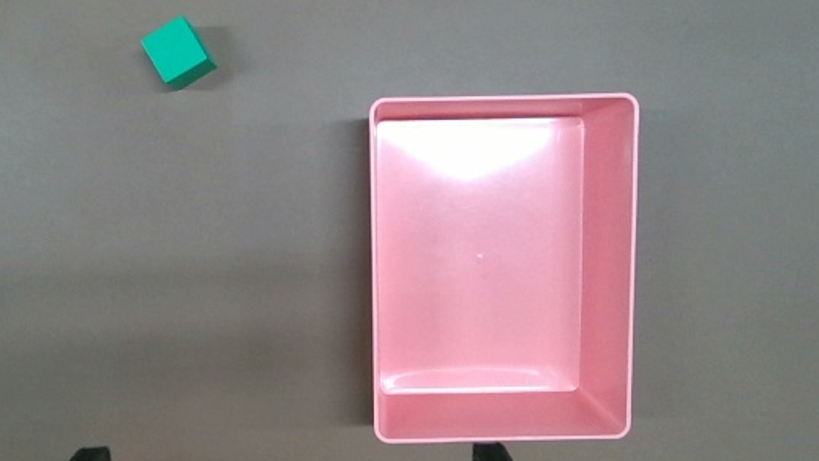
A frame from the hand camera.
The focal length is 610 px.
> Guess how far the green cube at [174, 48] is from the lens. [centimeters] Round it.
59cm
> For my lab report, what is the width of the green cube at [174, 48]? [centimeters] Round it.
5cm
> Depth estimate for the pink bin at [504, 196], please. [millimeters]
649mm
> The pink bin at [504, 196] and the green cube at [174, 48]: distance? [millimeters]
369mm
